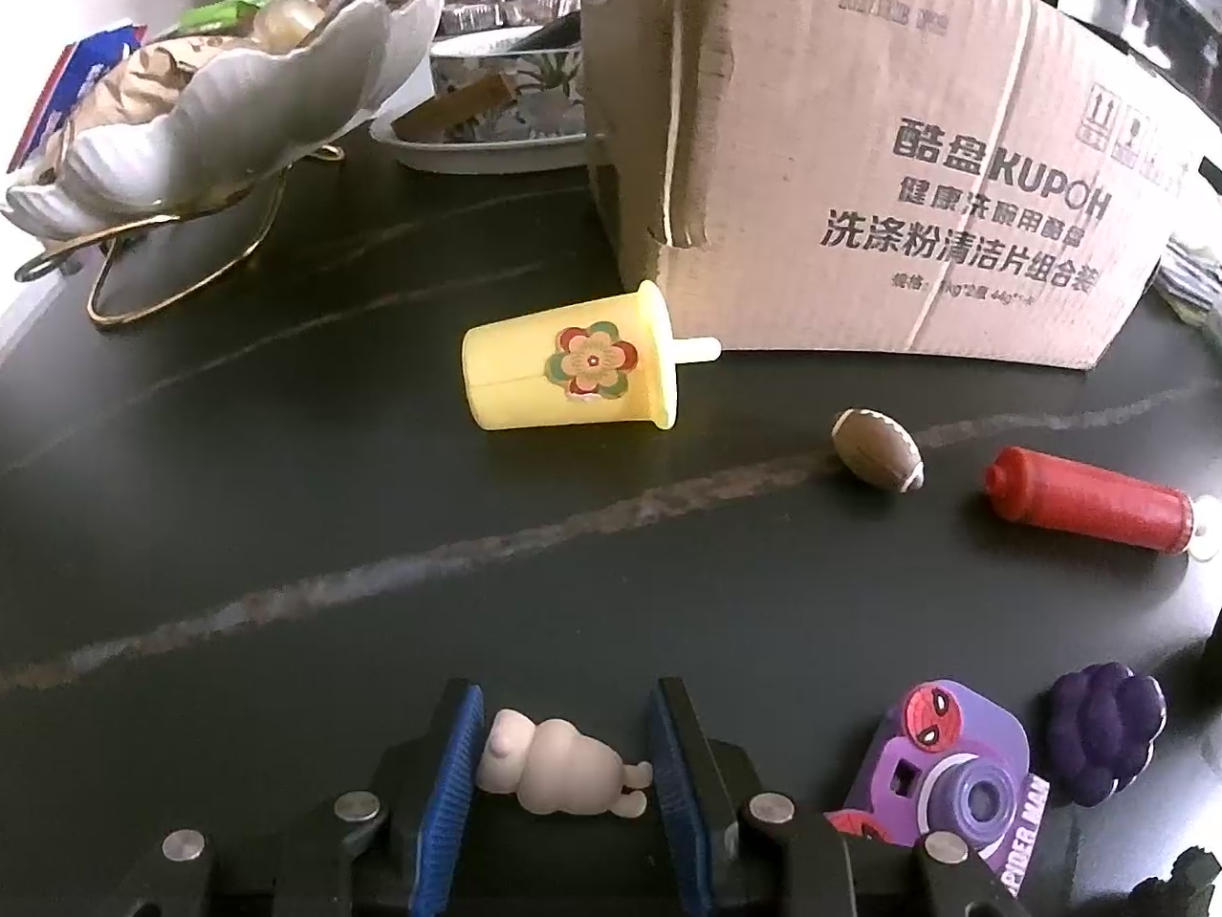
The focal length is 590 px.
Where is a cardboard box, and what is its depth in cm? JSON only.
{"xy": [845, 141], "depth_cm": 11.9}
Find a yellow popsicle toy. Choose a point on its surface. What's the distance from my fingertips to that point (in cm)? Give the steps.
Where the fingertips would meet: at (562, 699), depth: about 13.1 cm
Yellow popsicle toy: at (600, 360), depth: about 14.9 cm
Forward = object depth - fingertip depth = 14.9 - 13.1 = 1.8 cm
Right of the fingertips: about 1.0 cm
Down from the fingertips: about -8.3 cm
Distance = sqrt(forward^2 + right^2 + down^2) = sqrt(1.8^2 + 1.0^2 + (-8.3)^2) = 8.6 cm
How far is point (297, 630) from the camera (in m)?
0.144
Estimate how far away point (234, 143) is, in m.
0.175
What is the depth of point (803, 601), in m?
0.142
